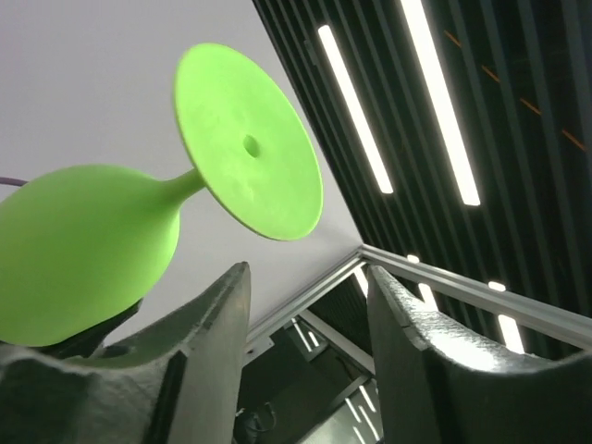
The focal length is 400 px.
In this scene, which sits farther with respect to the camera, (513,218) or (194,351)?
(513,218)

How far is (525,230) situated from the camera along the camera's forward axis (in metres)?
2.02

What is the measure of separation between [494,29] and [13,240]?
1856 mm

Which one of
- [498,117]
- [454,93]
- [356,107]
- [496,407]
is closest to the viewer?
[496,407]

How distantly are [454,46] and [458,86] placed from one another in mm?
189

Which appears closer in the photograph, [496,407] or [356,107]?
[496,407]

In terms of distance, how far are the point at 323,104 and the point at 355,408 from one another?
2585 millimetres

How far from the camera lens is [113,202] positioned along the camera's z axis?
0.18m

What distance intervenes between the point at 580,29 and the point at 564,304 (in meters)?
1.39

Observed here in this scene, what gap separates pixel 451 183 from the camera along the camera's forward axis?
233.5cm

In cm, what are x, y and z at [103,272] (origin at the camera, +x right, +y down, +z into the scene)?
(-8.6, 2.3, 18.2)

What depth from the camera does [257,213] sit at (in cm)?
13.6

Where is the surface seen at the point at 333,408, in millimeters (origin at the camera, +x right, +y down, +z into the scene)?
(316, 1565, 3327)

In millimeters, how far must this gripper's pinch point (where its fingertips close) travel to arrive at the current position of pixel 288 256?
753

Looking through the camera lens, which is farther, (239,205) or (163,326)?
(239,205)

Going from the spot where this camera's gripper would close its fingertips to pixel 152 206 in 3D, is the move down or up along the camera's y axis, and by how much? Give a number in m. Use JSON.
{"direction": "up", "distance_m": 0.026}

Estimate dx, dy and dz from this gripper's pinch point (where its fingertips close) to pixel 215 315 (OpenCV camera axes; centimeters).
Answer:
(-2.5, 0.4, -5.1)

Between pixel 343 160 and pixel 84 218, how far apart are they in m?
3.06

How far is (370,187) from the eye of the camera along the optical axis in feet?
10.09

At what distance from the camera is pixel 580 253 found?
5.801ft

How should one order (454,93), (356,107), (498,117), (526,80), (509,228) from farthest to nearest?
(356,107) > (509,228) > (454,93) > (498,117) > (526,80)

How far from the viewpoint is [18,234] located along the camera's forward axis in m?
0.18

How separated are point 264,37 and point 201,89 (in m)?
0.75

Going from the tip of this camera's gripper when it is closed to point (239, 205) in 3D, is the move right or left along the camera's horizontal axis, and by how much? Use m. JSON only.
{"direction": "left", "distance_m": 0.023}

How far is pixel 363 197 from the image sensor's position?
10.591ft

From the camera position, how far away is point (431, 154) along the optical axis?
2.34 m

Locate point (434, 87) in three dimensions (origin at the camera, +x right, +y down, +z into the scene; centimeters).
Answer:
(69.9, -68.0, 198.2)
